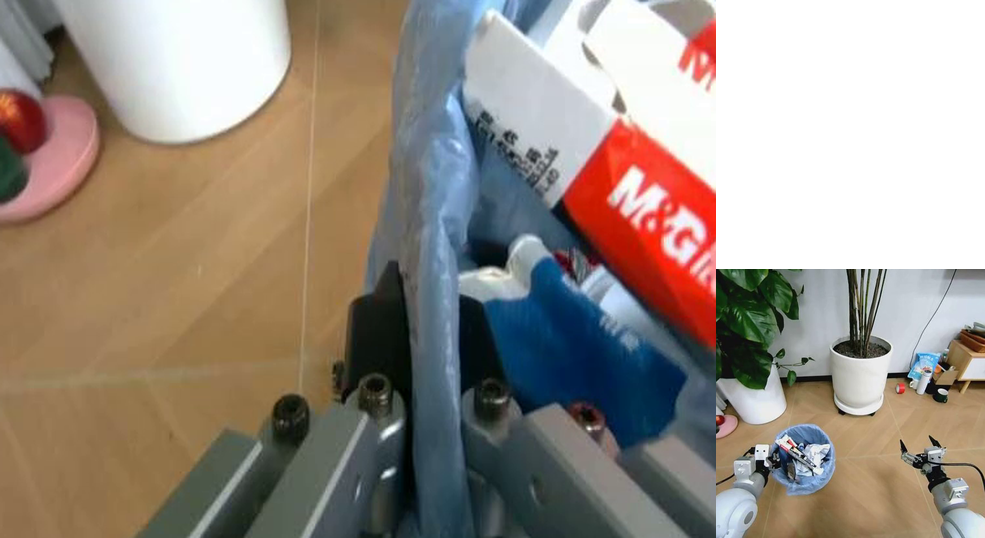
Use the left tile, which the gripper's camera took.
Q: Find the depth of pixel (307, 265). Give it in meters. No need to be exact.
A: 0.57
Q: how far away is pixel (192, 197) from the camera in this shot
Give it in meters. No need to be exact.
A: 0.64
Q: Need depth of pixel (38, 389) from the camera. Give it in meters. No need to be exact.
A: 0.52
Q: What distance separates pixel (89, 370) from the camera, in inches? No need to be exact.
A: 21
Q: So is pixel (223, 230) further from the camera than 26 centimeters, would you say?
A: Yes.
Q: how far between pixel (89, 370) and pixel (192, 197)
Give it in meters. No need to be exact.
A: 0.22
